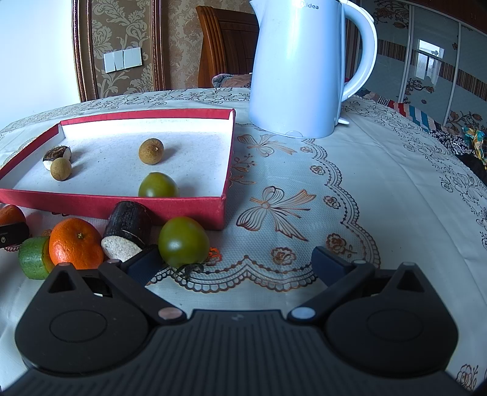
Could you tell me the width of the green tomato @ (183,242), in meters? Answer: 0.032m
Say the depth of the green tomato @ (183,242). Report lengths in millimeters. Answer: 132mm
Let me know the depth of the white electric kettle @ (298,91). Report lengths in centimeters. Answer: 29.3cm
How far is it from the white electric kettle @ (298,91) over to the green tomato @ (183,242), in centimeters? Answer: 26.6cm
